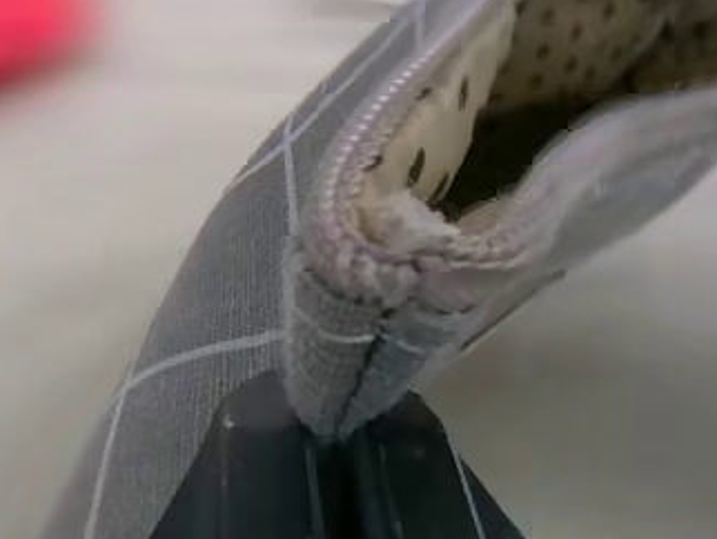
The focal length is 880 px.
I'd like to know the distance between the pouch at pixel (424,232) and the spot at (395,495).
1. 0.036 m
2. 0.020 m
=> 2.
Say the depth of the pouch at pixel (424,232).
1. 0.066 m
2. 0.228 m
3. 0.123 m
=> 1.
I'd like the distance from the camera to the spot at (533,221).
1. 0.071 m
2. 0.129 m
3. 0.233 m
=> 1.
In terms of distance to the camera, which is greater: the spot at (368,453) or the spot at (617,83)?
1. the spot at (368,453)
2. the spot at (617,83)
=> 2.
